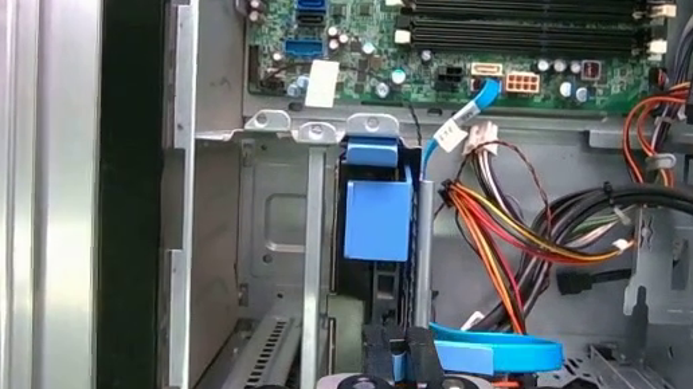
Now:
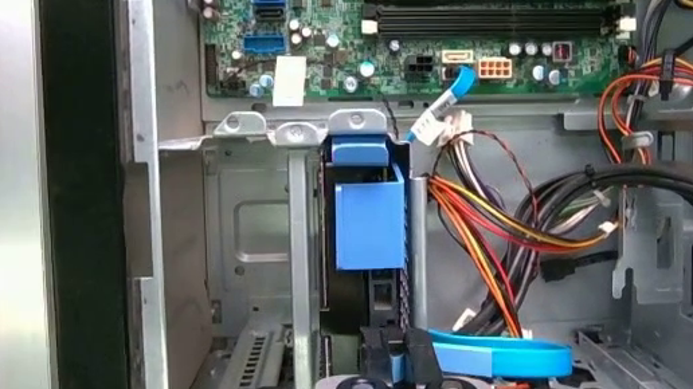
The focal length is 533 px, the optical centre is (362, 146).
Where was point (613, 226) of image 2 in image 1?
[627, 243]
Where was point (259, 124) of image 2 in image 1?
[284, 121]
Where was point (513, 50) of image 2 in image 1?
[542, 66]
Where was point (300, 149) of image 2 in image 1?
[319, 146]
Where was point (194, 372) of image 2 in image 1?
[217, 348]
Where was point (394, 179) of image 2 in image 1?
[403, 179]
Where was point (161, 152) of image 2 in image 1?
[199, 141]
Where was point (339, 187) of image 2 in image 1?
[351, 183]
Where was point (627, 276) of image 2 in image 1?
[640, 295]
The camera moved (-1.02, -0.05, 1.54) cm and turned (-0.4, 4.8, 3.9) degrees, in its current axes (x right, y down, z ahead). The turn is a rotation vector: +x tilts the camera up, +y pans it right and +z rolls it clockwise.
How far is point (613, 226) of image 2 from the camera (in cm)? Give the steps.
Match in image 1: (627, 243)
Lens distortion: small
Without the rotation = (627, 243) rotated by (0.4, -4.8, -3.9) degrees = (579, 220)
Shift in x = 579 − 613 = -34 px
Pixels from centre = 579 − 362 = 217 px
Depth = (focal length × move right − pixels from centre × move ahead) / shift = (533 × (-1.02) − 217 × 1.54) / (-34) = (-543.66 − 334.18) / (-34) = -877.84 / (-34) = 25.8 cm
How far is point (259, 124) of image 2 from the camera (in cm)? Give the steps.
Match in image 1: (284, 121)
Lens distortion: small
Without the rotation = (284, 121) rotated by (0.4, -4.8, -3.9) degrees = (236, 124)
Shift in x = 236 − 259 = -23 px
Pixels from centre = 236 − 362 = -126 px
Depth = (focal length × move right − pixels from centre × move ahead) / shift = (533 × (-1.02) − (-126) × 1.54) / (-23) = (-543.66 − (-194.04)) / (-23) = -349.62 / (-23) = 15.2 cm
